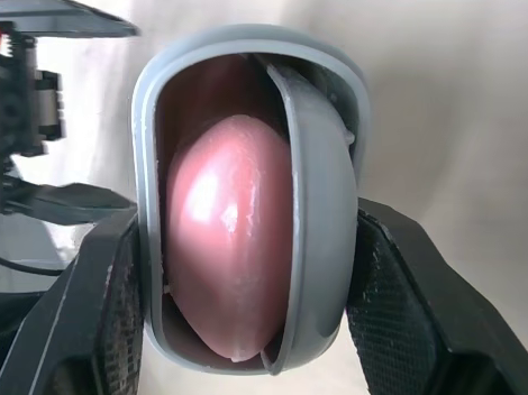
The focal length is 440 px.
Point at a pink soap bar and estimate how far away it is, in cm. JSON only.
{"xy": [229, 228], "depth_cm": 6.6}
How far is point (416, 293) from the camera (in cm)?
6.3
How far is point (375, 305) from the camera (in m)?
0.072
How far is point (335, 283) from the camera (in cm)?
7.1
